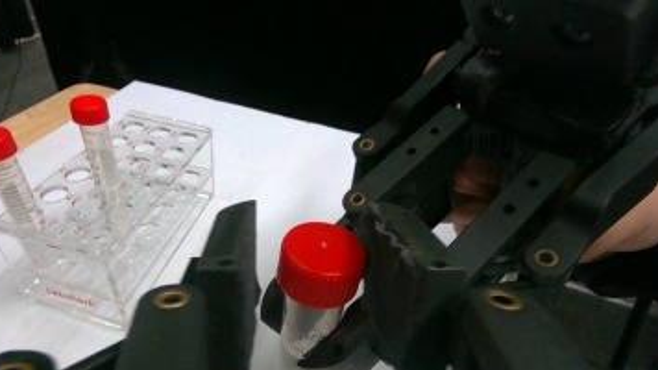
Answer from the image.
the depth move for the centrifuge tube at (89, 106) to reach the red cap at (322, 252), relative to the camera, is closer
compared to the centrifuge tube, the red cap at (322, 252) is more to the right in this shot.
The red cap at (322, 252) is the target; the vertical direction the centrifuge tube needs to travel in the image is down.
